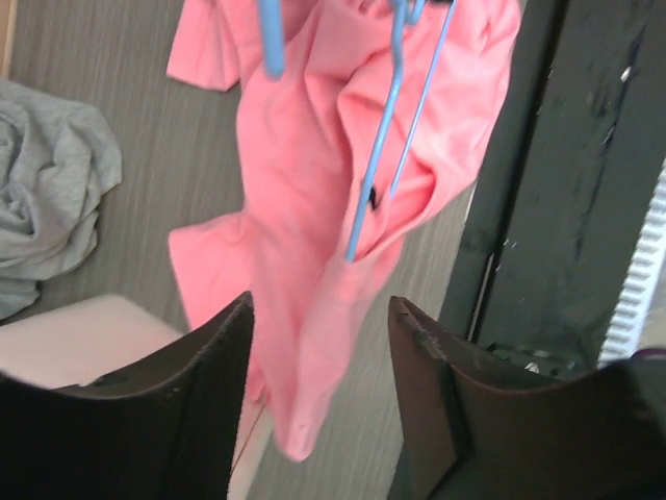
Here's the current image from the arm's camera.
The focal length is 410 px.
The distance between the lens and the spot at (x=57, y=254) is 32.1 centimetres.
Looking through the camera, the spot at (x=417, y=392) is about 10.4 centimetres away.
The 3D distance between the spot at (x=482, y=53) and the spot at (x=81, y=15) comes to 32.6 centimetres.
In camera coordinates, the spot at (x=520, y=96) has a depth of 33.0 centimetres.
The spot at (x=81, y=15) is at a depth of 33.9 centimetres.
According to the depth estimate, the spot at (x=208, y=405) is 9.1 centimetres from the camera.
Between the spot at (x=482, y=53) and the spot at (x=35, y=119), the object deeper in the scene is the spot at (x=35, y=119).
